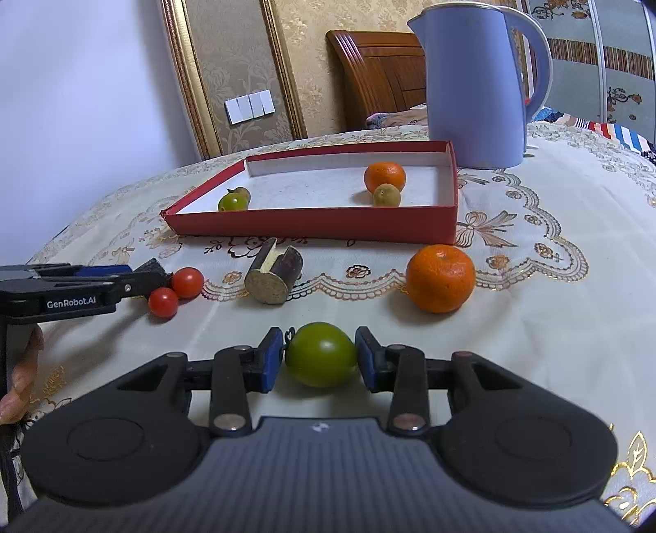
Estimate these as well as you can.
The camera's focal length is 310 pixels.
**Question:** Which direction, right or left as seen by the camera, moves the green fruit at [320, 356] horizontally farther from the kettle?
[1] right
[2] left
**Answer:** 2

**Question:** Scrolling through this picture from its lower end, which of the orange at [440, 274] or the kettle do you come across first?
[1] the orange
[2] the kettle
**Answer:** 1

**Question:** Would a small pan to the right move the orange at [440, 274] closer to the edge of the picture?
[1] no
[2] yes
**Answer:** 1

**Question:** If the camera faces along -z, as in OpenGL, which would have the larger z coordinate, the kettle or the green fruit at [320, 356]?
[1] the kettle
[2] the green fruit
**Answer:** 2

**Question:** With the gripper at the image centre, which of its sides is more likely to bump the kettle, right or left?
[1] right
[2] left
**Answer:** 1

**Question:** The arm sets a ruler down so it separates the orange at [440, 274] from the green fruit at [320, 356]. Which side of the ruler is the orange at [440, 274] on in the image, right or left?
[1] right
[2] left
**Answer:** 1

